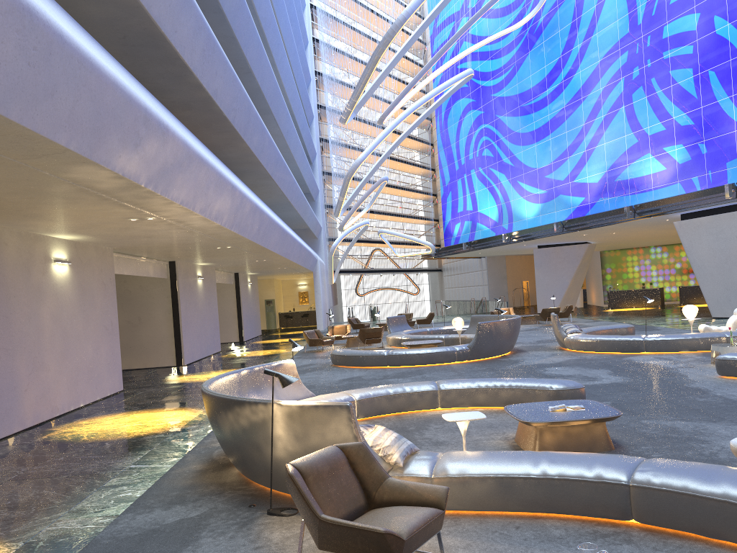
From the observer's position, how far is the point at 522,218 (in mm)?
36544

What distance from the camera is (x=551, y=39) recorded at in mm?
32795

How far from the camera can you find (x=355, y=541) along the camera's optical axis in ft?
13.1

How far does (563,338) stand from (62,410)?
1220 cm

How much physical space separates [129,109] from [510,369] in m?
9.90

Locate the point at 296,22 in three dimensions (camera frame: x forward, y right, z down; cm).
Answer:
(3456, -388, -1493)

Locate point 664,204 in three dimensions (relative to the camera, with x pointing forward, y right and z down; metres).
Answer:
(24.24, 11.26, -3.58)

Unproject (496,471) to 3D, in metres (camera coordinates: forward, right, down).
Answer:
(5.20, 1.04, 1.41)

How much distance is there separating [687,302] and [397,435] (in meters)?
35.9

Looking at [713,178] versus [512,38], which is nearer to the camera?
[713,178]

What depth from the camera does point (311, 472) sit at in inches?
174

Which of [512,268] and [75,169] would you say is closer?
[75,169]

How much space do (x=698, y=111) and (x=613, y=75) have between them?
5.38 m

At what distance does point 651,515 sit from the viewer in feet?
15.3

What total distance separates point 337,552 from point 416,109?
27.9m

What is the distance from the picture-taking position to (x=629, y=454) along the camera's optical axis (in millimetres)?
6731

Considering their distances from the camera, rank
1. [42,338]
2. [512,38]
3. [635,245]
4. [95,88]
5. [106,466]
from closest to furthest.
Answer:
[95,88], [106,466], [42,338], [512,38], [635,245]

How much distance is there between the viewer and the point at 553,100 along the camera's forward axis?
108ft

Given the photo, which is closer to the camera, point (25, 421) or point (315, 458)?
point (315, 458)

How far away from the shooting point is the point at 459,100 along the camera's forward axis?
42.9m

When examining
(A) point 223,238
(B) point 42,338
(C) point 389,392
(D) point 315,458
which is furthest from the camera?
(A) point 223,238

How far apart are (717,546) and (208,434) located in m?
6.90

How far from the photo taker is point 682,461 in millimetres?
4921
